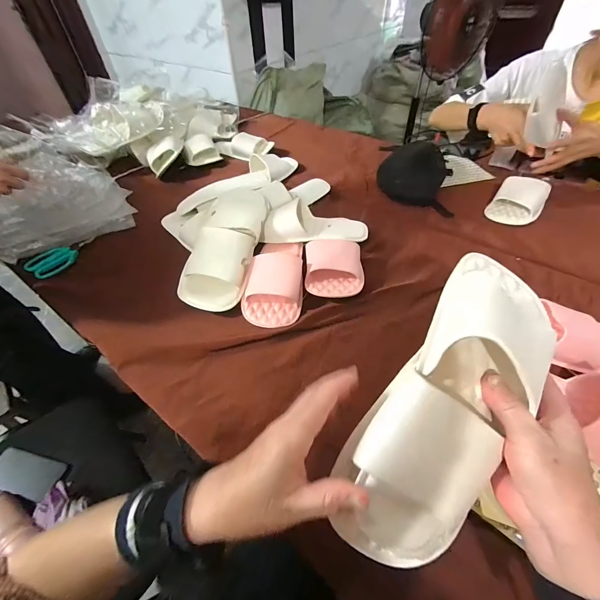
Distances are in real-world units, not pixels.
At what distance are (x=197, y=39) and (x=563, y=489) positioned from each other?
7.733 ft

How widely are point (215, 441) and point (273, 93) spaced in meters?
1.703

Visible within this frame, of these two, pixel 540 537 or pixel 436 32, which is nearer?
pixel 540 537

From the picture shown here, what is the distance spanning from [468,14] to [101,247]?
201.2cm

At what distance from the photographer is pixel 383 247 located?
0.591 m

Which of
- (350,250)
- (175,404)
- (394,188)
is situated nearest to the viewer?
(175,404)

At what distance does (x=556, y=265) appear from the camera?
0.567m

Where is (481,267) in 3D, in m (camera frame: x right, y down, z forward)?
(0.179, -0.032, 0.293)

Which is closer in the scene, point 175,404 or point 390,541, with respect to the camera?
point 390,541

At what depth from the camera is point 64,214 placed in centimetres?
69.6

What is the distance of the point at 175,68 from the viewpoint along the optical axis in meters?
1.617

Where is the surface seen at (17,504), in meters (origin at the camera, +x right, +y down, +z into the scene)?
(-0.599, 0.434, 0.629)

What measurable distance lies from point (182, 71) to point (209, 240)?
1731mm

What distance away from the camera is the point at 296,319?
47.5 centimetres

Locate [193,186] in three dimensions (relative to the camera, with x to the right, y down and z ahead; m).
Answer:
(-0.300, -0.320, 0.833)

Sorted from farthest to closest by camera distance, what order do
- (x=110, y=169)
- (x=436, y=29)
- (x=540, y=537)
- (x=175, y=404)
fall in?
(x=436, y=29), (x=110, y=169), (x=175, y=404), (x=540, y=537)

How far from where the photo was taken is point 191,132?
965 millimetres

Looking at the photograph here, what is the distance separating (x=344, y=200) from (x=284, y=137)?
0.439m

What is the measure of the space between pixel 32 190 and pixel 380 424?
945mm

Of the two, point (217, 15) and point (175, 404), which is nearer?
point (175, 404)

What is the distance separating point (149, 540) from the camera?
0.226 m

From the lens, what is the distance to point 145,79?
98.3cm

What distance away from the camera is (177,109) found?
896mm
